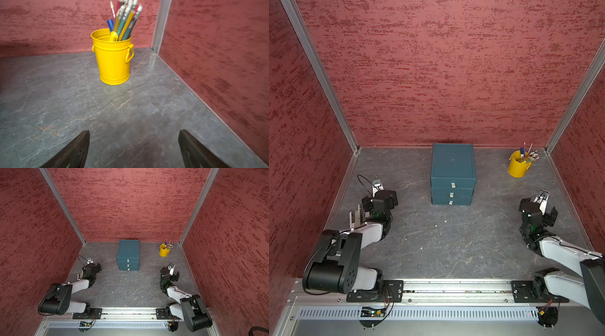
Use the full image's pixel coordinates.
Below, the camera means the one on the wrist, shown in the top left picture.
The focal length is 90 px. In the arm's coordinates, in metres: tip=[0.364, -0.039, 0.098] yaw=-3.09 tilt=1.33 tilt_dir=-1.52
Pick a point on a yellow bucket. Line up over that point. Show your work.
Yellow bucket: pixel (113, 61)
Going straight down, the gripper lands at: (130, 160)
Offset right in the picture ≈ -0.048 m
Offset up in the picture ≈ 0.161 m
Picture right, in the arm's axes = (cos(yaw), sin(yaw)) = (cos(-3.09), sin(-3.09)) = (-0.999, -0.052)
Picture up, in the arm's axes = (-sin(yaw), cos(yaw)) = (0.052, -0.999)
Move = offset right * picture right + offset up * picture up = -0.048 * (-0.999, -0.052) + 0.161 * (0.052, -0.999) = (0.056, -0.158) m
Goal = tip + move = (0.364, -0.039) + (0.056, -0.158) = (0.420, -0.197) m
Distance to move = sqrt(0.056^2 + (-0.158)^2) = 0.168 m
Lined up to begin with (within 0.02 m)? 0.168 >= 0.02, so no
